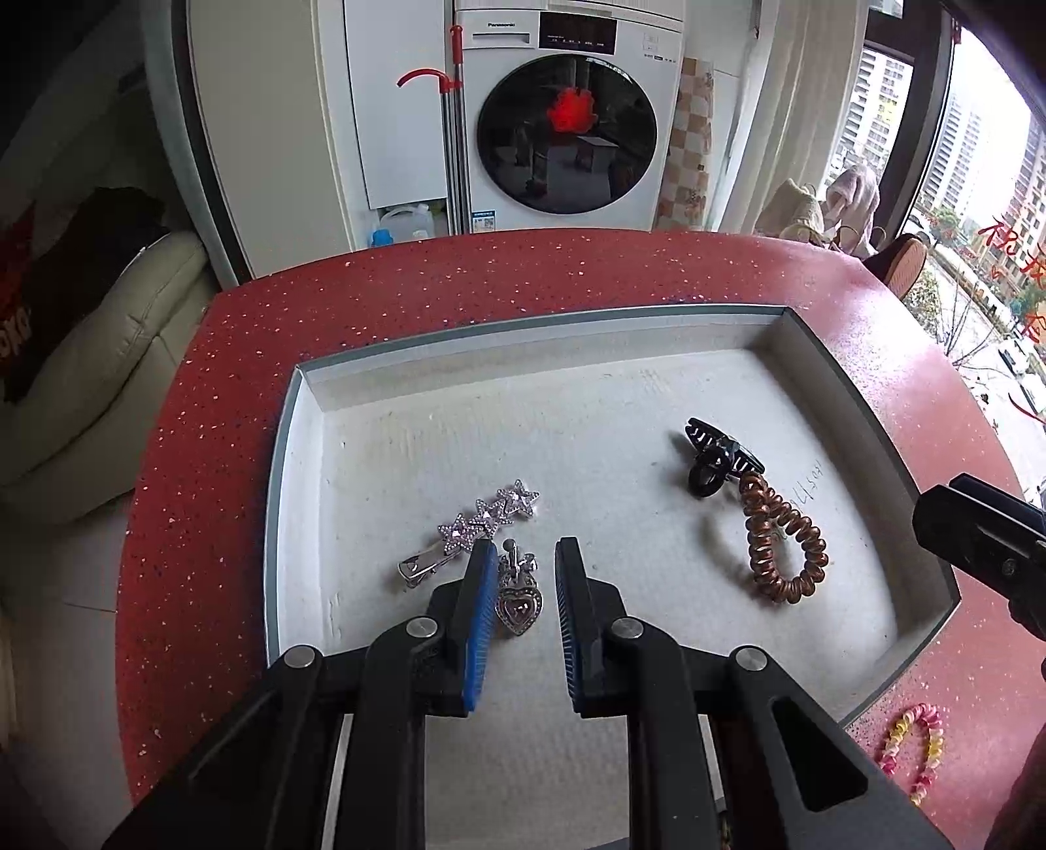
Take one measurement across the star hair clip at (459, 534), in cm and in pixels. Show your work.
Actual size: about 6.4 cm
Opposite edges: (399, 571), (533, 491)
Apparent size = sqrt((533 - 399)^2 + (571 - 491)^2) = 156 px
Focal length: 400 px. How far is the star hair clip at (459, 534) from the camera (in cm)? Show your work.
Distance = focal length * actual size / apparent size = 400 * 6.4 / 156 = 16.4 cm
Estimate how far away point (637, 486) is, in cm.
17.3
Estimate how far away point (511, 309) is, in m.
0.246
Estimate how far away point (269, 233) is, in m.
0.643
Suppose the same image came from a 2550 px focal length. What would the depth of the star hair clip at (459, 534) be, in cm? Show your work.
Distance = focal length * actual size / apparent size = 2550 * 6.4 / 156 = 104.6 cm
